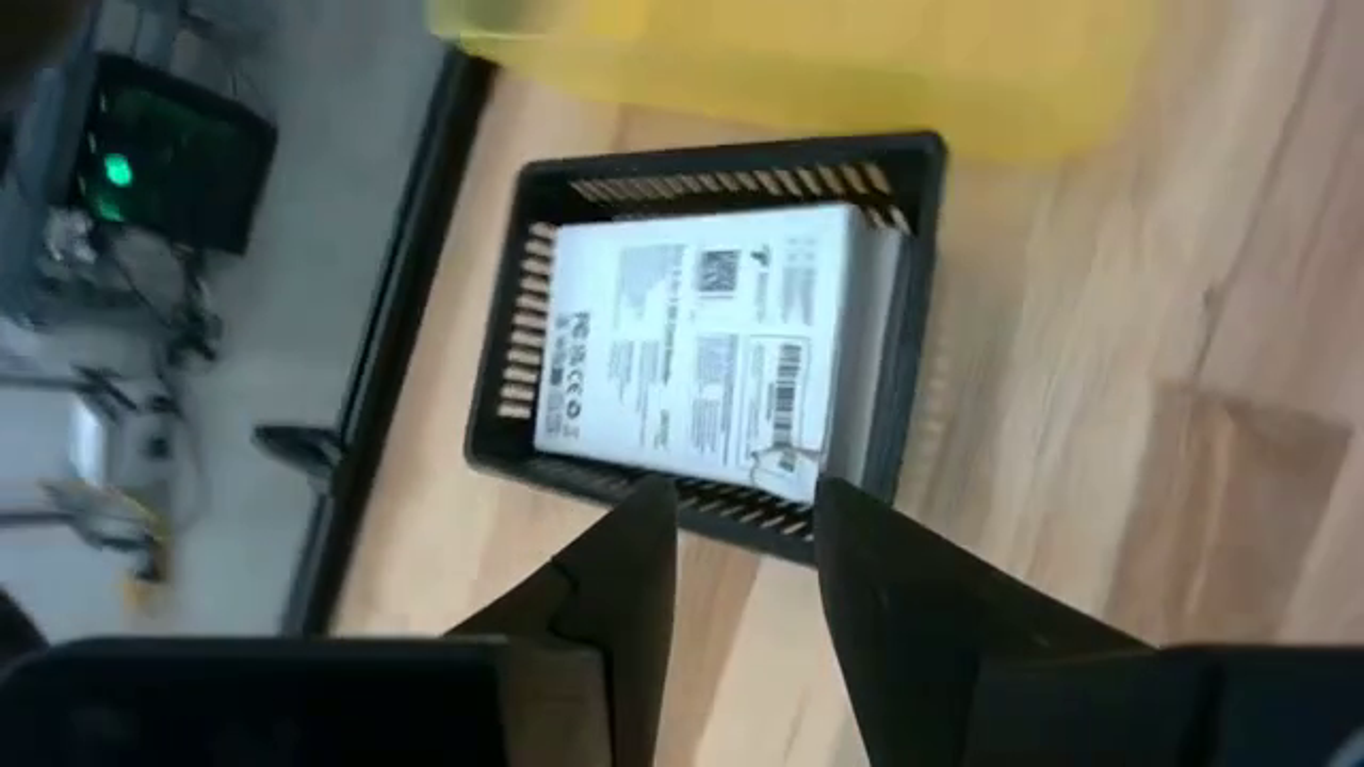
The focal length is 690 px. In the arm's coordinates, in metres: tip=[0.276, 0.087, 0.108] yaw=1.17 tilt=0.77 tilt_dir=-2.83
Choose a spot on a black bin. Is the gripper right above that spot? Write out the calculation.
Black bin: at (501, 395)
Spot straight below the gripper: (936, 520)
Error right in the image ≈ -0.140 m
Error up in the image ≈ 0.047 m
Image right, in the arm's axes = (cos(yaw), sin(yaw)) = (cos(1.17), sin(1.17)) = (0.390, 0.921)
Image up, in the arm's axes = (-sin(yaw), cos(yaw)) = (-0.921, 0.390)
Move = error right × image right + error up × image up = -0.140 × (0.390, 0.921) + 0.047 × (-0.921, 0.390) = (-0.098, -0.111) m
Target = tip + move = (0.276, 0.087) + (-0.098, -0.111) = (0.178, -0.024) m
Distance to move = √((-0.098)² + (-0.111)²) = 0.148 m
Lined up (within 0.02 m)? 0.148 ≥ 0.02, so no
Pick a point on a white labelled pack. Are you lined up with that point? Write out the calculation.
White labelled pack: at (693, 350)
Spot straight below the gripper: (936, 520)
Error right in the image ≈ -0.061 m
Error up in the image ≈ 0.054 m
Image right, in the arm's axes = (cos(yaw), sin(yaw)) = (cos(1.17), sin(1.17)) = (0.390, 0.921)
Image up, in the arm's axes = (-sin(yaw), cos(yaw)) = (-0.921, 0.390)
Move = error right × image right + error up × image up = -0.061 × (0.390, 0.921) + 0.054 × (-0.921, 0.390) = (-0.074, -0.035) m
Target = tip + move = (0.276, 0.087) + (-0.074, -0.035) = (0.202, 0.052) m
Distance to move = √((-0.074)² + (-0.035)²) = 0.082 m
Lined up (within 0.02 m)? 0.082 ≥ 0.02, so no
